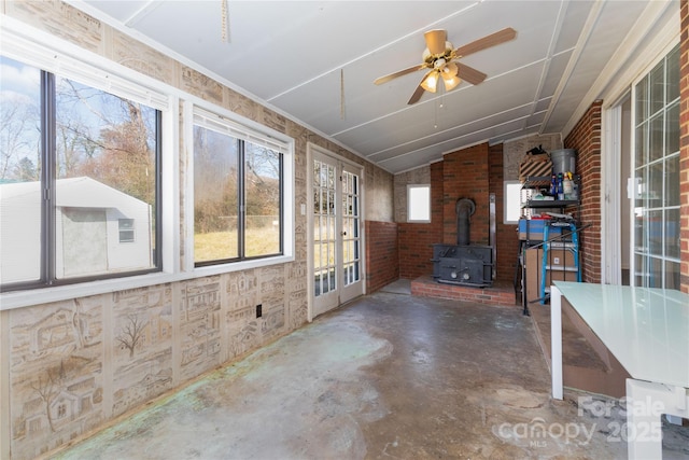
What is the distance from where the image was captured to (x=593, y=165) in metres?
3.63

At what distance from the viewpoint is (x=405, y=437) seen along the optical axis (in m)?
1.72

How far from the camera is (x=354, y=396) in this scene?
2131 mm

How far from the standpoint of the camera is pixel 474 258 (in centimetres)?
501

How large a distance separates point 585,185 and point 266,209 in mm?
4095

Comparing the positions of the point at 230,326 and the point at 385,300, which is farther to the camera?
the point at 385,300

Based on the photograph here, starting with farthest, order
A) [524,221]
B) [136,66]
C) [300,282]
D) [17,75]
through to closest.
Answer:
[524,221] > [300,282] > [136,66] > [17,75]

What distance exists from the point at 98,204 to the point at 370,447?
7.06 feet

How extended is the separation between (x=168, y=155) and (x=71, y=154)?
0.56 meters

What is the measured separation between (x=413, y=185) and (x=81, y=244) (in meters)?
5.97

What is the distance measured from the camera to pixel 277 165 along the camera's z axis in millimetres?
3418

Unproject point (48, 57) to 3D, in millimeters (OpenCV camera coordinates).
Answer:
(-1578, -920, 1618)

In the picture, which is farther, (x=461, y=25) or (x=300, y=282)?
(x=300, y=282)

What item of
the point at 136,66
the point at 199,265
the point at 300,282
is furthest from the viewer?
the point at 300,282

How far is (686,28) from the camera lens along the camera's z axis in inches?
69.2

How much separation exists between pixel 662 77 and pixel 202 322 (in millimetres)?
4112

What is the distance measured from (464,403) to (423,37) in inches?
105

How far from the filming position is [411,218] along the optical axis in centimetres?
679

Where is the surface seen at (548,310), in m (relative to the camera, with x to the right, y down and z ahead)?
(2.51, 0.99, 3.73)

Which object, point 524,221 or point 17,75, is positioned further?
point 524,221

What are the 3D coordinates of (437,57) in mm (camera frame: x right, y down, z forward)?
(693, -1282, 2256)

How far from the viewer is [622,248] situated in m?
3.96

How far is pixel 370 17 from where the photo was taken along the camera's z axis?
2.02 meters
